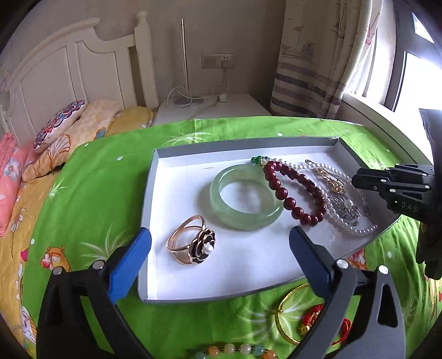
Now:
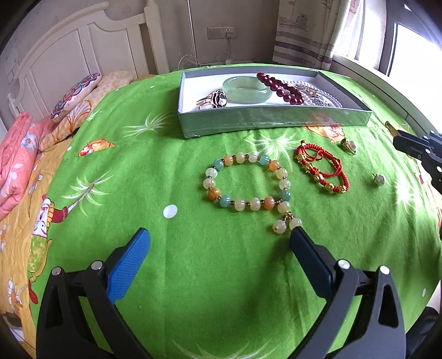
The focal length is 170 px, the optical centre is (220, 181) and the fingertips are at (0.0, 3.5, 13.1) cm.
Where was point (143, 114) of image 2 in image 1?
[103, 225]
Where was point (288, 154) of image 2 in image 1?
[291, 327]
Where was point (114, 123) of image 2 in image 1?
[73, 223]
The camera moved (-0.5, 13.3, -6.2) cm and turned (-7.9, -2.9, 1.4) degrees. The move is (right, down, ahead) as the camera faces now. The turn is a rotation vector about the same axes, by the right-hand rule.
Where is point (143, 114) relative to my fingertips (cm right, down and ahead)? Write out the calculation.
Match in image 1: (103, 225)
Lens distortion: too large to triangulate
Depth ≈ 23.1 cm
Right of the camera ≈ -12.0 cm
Down from the camera ≈ -10.5 cm
Offset = (right, down, depth) − fingertips = (-12.0, -10.5, 23.1) − (0.0, 3.5, 13.1) = (-12.0, -14.0, 10.0) cm
Would the fingertips close on that exact spot? no
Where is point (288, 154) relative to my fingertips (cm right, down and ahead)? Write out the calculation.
Match in image 1: (291, 327)
Lens distortion: too large to triangulate
Depth ≈ 16.2 cm
Right of the camera ≈ 7.0 cm
Down from the camera ≈ -2.8 cm
Offset = (right, down, depth) − fingertips = (7.0, -2.8, 16.2) − (0.0, 3.5, 13.1) = (7.0, -6.3, 3.1) cm
Would the fingertips close on that exact spot? no
